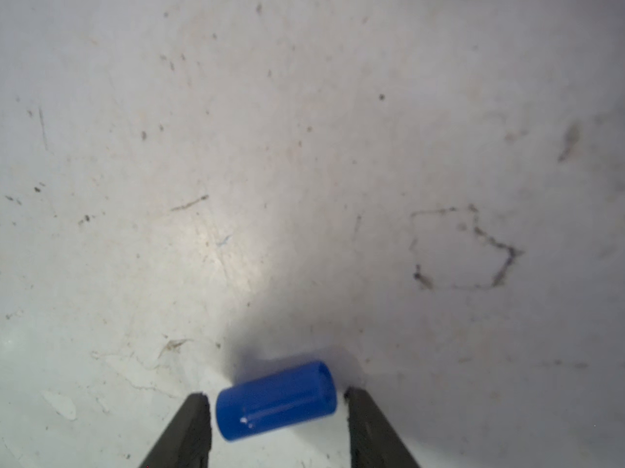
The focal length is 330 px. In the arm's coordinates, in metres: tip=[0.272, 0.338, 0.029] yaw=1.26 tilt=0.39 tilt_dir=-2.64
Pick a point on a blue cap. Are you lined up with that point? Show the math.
Blue cap: pixel (276, 401)
Spot straight below the gripper: (269, 408)
Gap right in the image ~ 0.001 m
Gap up in the image ~ 0.003 m
Image right, in the arm's axes = (cos(yaw), sin(yaw)) = (cos(1.26), sin(1.26)) = (0.306, 0.952)
Image up, in the arm's axes = (-sin(yaw), cos(yaw)) = (-0.952, 0.306)
Move = gap right * image right + gap up * image up = 0.001 * (0.306, 0.952) + 0.003 * (-0.952, 0.306) = (-0.003, 0.002) m
New position = tip + move = (0.272, 0.338) + (-0.003, 0.002) = (0.269, 0.340) m
Distance to move = sqrt((-0.003)**2 + 0.002**2) = 0.004 m
Lined up (within 0.02 m)? 0.004 < 0.02, so yes
